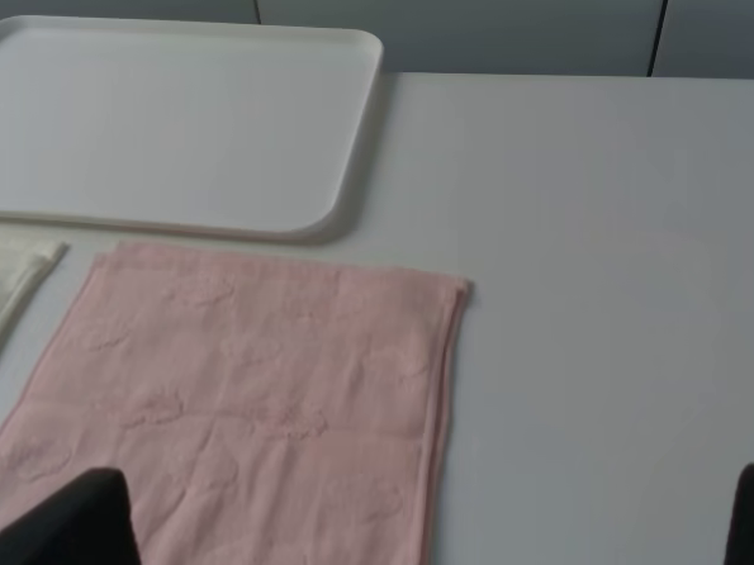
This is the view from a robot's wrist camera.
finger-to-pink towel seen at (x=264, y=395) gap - 33.4 centimeters
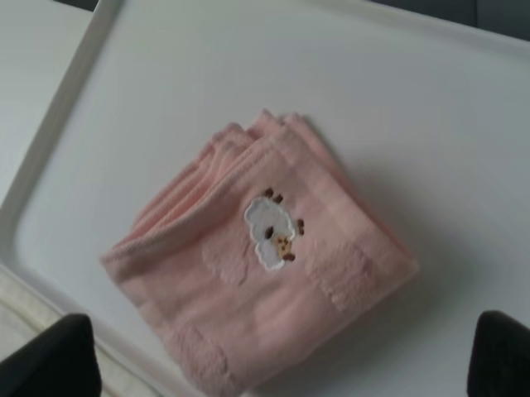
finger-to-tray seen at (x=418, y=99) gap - 22.9 centimeters
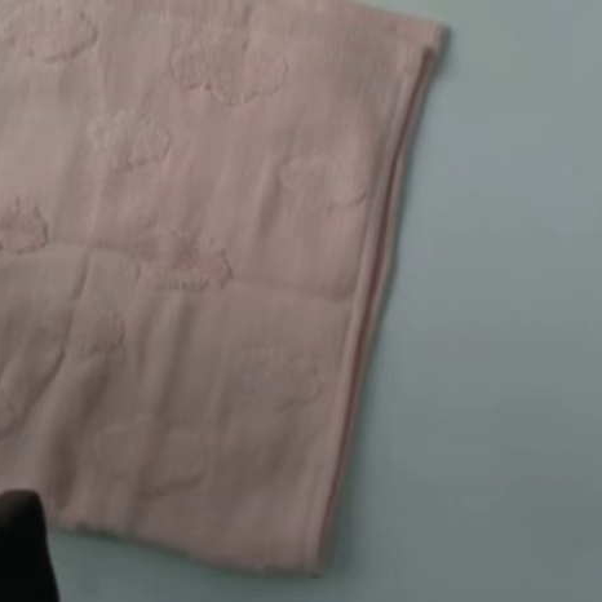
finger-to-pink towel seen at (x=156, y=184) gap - 26.6 centimeters
